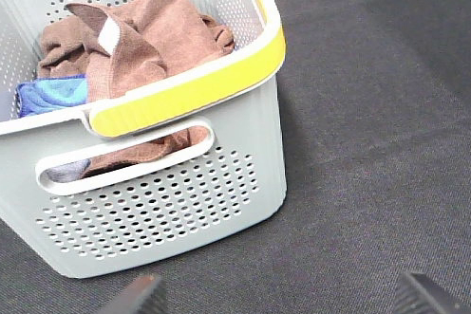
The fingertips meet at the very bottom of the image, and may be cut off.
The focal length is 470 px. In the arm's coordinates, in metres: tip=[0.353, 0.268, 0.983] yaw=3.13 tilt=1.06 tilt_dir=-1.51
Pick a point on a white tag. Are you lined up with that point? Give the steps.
White tag: pixel (114, 40)
Going straight down, the gripper lands: below the image
Gap right in the image ≈ -0.184 m
Gap up in the image ≈ 0.368 m
Image right, in the arm's axes = (cos(yaw), sin(yaw)) = (cos(3.13), sin(3.13)) = (-1.000, 0.012)
Image up, in the arm's axes = (-sin(yaw), cos(yaw)) = (-0.012, -1.000)
Move = gap right × image right + gap up × image up = -0.184 × (-1.000, 0.012) + 0.368 × (-0.012, -1.000) = (0.180, -0.370) m
Goal = tip + move = (0.353, 0.268) + (0.180, -0.370) = (0.533, -0.102) m
Distance to move = √(0.180² + (-0.370)²) = 0.411 m
Lined up (within 0.02 m)? 0.411 ≥ 0.02, so no
